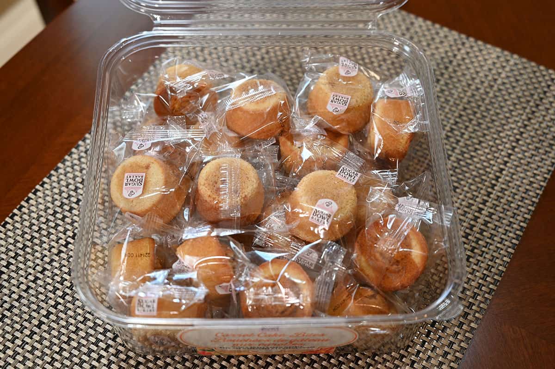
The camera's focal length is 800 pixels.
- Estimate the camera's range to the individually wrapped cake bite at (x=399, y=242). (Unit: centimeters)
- 52.5 cm
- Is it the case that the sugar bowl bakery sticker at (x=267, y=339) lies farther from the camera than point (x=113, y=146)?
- No
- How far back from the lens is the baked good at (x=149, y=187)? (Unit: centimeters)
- 54.1 cm
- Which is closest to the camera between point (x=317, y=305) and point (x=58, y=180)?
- Point (x=317, y=305)
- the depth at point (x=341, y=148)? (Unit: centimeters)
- 58.1 cm
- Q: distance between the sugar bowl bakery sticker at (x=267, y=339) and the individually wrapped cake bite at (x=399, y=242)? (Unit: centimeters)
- 10.7 cm
